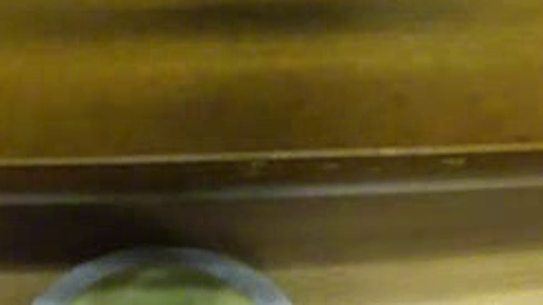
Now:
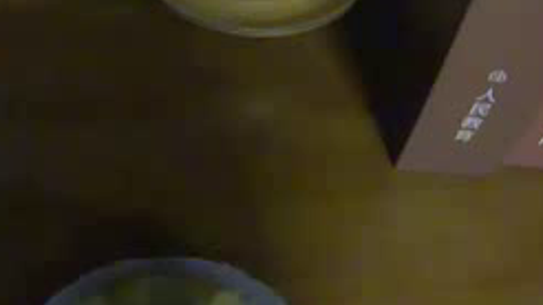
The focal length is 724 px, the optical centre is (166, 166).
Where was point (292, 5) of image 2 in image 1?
out of view
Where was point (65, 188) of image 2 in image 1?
out of view
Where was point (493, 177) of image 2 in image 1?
out of view
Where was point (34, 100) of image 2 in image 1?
out of view
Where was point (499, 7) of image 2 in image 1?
out of view
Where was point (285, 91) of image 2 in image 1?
out of view
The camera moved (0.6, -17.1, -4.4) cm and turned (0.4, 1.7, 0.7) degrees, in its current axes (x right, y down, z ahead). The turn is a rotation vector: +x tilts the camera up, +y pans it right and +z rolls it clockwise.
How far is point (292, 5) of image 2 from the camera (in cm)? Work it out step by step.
Same point in image 1: out of view, so can't triangulate
Depth ≈ 24.1 cm
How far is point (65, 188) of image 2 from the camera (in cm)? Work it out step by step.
Same point in image 1: out of view, so can't triangulate
Depth ≈ 23.0 cm
